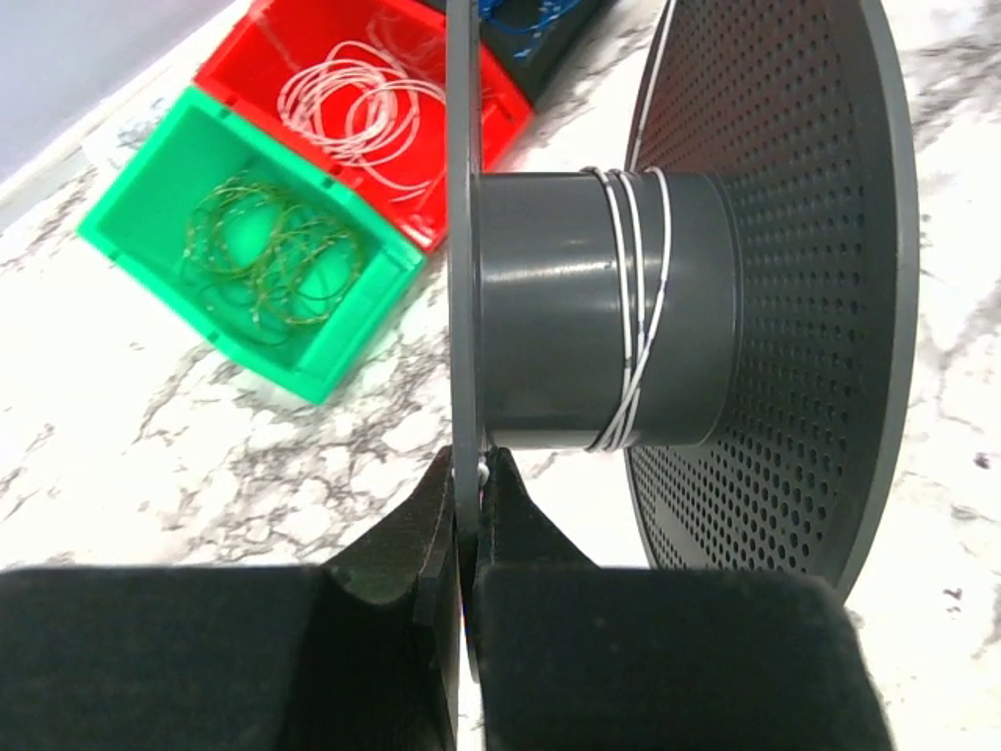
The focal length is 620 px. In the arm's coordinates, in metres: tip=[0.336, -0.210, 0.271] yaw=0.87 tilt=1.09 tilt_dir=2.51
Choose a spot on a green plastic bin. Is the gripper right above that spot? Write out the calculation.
Green plastic bin: pixel (204, 144)
Where the gripper would land: (545, 496)
Gap right in the picture ≈ -0.224 m
Gap up in the picture ≈ 0.232 m
Picture right, in the arm's axes = (cos(yaw), sin(yaw)) = (cos(0.87), sin(0.87)) = (0.645, 0.764)
Picture up, in the arm's axes = (-sin(yaw), cos(yaw)) = (-0.764, 0.645)
Move = gap right × picture right + gap up × picture up = -0.224 × (0.645, 0.764) + 0.232 × (-0.764, 0.645) = (-0.322, -0.021) m
Target = tip + move = (0.336, -0.210) + (-0.322, -0.021) = (0.014, -0.231) m
Length of the move = √((-0.322)² + (-0.021)²) = 0.323 m
Lined up (within 0.02 m)? 0.323 ≥ 0.02, so no
